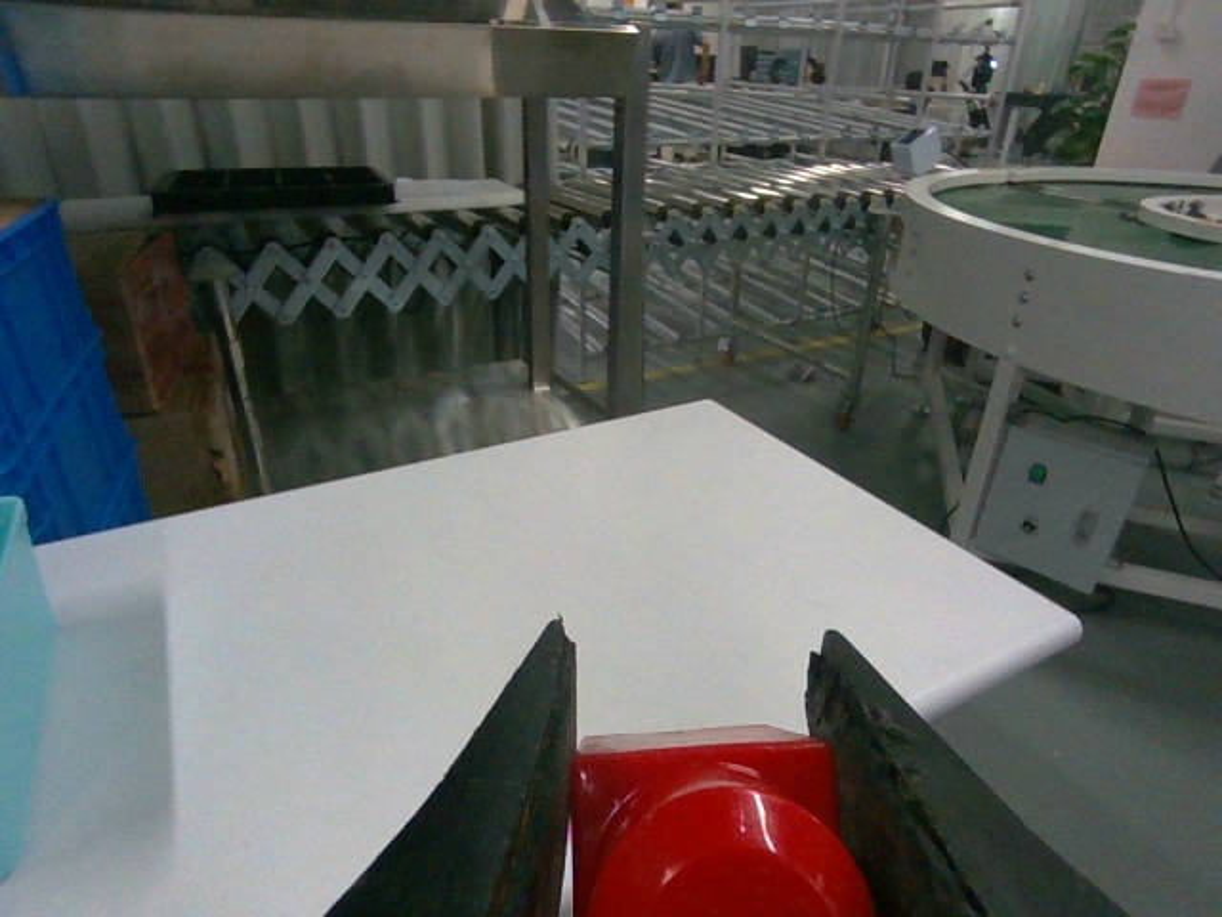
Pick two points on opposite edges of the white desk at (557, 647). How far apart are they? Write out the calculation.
Real size ~ 67.1 cm
Edges: (39, 761), (972, 557)
Size in the image = sqrt((972 - 39)**2 + (761 - 557)**2) = 955 px
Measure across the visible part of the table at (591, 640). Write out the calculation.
Real size ~ 67.1 cm
Edges: (39, 761), (972, 558)
Size in the image = sqrt((972 - 39)**2 + (761 - 558)**2) = 955 px
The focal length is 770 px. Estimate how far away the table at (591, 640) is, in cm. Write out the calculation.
Depth = focal length * real size / size in the image = 770 * 67.1 / 955 = 54.1 cm
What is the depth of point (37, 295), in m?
0.779
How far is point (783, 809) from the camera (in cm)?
7.5
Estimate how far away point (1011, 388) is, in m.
1.528
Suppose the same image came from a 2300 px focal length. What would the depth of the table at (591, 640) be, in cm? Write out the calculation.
Depth = focal length * real size / size in the image = 2300 * 67.1 / 955 = 161.6 cm
